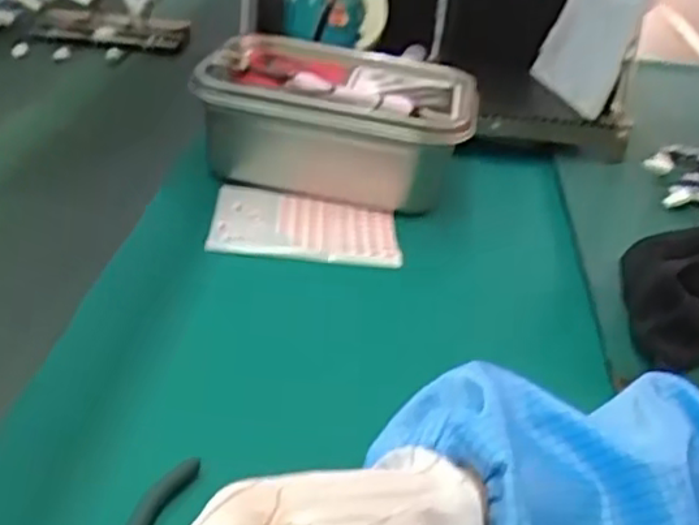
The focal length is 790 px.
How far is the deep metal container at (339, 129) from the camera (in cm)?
71.6
